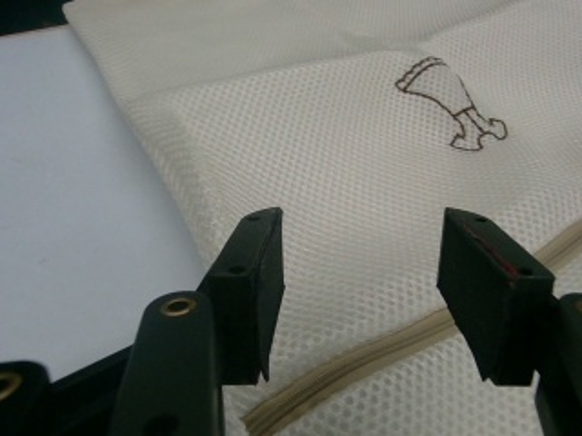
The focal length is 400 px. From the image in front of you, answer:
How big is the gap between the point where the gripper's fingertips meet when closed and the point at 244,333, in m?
0.048

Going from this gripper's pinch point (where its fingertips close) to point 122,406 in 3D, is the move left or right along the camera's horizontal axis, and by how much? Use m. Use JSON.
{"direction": "left", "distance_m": 0.041}

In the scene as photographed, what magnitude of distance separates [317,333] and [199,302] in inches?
3.46

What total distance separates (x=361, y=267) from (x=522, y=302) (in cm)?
11.1

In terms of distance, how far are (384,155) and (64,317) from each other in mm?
173

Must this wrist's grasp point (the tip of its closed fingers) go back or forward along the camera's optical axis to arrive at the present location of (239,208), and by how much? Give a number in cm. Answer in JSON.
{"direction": "forward", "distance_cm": 8.4}

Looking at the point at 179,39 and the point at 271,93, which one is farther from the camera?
the point at 179,39

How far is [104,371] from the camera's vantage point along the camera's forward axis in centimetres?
6.6

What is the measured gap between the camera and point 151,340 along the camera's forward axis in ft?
0.208

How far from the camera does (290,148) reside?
21.8 cm

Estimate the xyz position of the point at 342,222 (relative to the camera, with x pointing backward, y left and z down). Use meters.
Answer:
(-0.194, -0.026, 0.002)

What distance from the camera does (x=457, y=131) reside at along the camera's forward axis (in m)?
0.232

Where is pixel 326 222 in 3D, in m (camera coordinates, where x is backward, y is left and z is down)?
(-0.194, -0.018, 0.002)

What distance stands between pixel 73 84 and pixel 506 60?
30.9 cm

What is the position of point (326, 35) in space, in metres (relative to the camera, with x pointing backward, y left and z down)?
(-0.320, -0.029, -0.149)

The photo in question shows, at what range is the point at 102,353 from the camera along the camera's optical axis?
0.527 feet

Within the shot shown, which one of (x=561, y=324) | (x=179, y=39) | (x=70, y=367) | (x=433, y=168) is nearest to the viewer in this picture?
(x=561, y=324)

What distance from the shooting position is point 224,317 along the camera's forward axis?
0.250ft

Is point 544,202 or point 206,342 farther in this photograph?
point 544,202

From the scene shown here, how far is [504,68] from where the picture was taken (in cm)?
28.0

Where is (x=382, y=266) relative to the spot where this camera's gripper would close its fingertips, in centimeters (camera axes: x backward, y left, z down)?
(-6.6, -2.3, 1.5)

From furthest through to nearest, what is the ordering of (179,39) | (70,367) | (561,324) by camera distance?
(179,39) → (70,367) → (561,324)

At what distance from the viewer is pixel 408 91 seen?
0.246 m

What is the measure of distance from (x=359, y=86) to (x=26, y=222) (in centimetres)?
19.6

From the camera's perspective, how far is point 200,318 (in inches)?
2.69

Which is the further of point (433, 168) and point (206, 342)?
point (433, 168)

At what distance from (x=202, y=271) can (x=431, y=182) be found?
128mm
